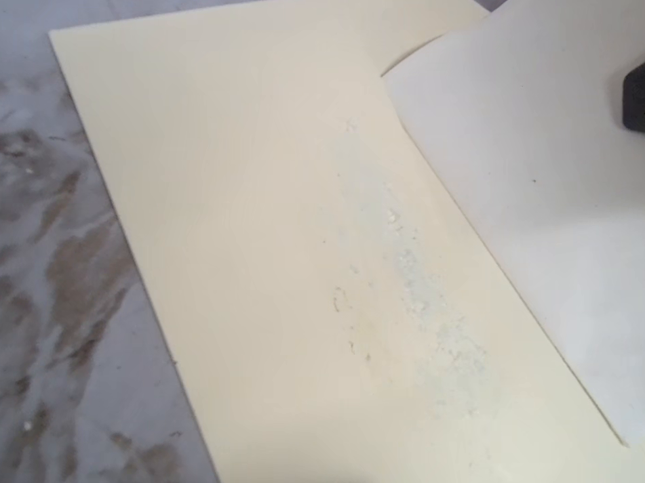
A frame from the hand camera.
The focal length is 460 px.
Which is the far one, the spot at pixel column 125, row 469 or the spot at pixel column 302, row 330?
the spot at pixel column 302, row 330
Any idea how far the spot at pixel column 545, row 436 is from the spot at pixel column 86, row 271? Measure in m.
0.125 metres
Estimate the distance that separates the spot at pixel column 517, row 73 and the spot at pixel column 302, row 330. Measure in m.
0.110 metres
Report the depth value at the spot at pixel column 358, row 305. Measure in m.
0.122 metres
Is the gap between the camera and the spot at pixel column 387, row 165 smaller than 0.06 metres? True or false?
false
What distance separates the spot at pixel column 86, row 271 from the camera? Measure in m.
0.110 metres
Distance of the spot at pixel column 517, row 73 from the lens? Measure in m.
0.158 metres
